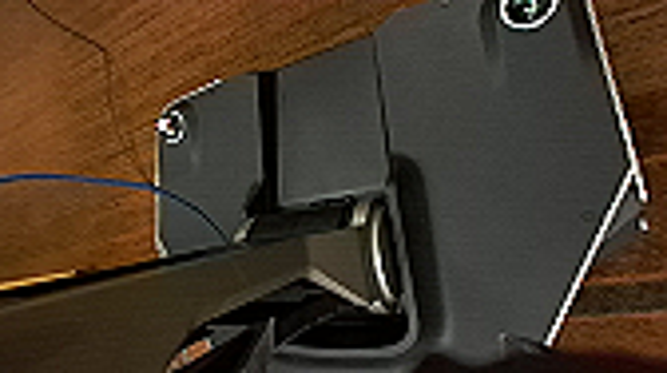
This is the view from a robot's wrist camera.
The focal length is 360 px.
> depth of the jointed bar at column 208, row 295
about 18.4 centimeters
> depth of the spot at pixel column 458, row 275
about 38.7 centimeters
> depth of the spot at pixel column 478, row 331
about 37.5 centimeters
> depth of the spot at pixel column 661, row 279
about 49.3 centimeters
> depth of the spot at pixel column 565, row 124
about 36.6 centimeters
> depth of the spot at pixel column 188, row 275
about 17.7 centimeters
